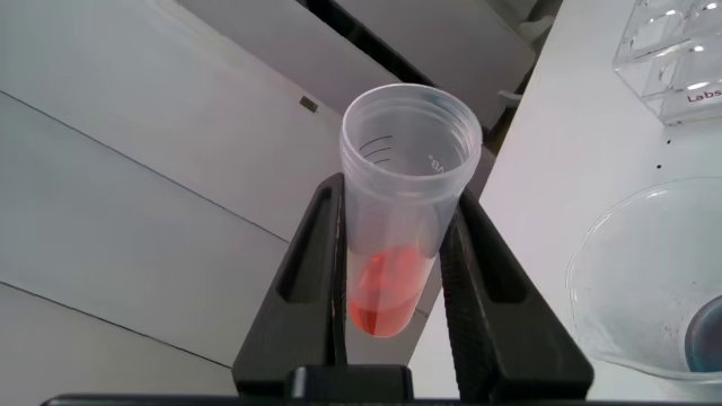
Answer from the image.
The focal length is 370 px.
Q: how far is it point (646, 116) to point (254, 143)
Measure in centimeters. Roughly is fine. Reply in plain English.
A: ~80 cm
Q: Looking at this photo, what's the depth of point (686, 26)? Measure in centimeters. Roughly is fine. Reply in plain English.
A: It's about 23 cm away.
Q: how far point (175, 96) from point (492, 159)
Measure in centimeters. Roughly is fine. Reply in plain English.
A: Roughly 97 cm.
Q: How far apart are point (577, 121) and point (108, 100) in real space, point to point? Measure in centimeters. Roughly is fine. Reply in plain English.
A: Straight line: 97 cm.
Q: Pick the farther one: point (175, 96) or point (577, 121). Reply in plain English.
A: Point (175, 96).
Q: From this vantage point, how far off is point (108, 100)? Measure in centimeters. Roughly is fine. Reply in plain English.
A: Around 87 cm.
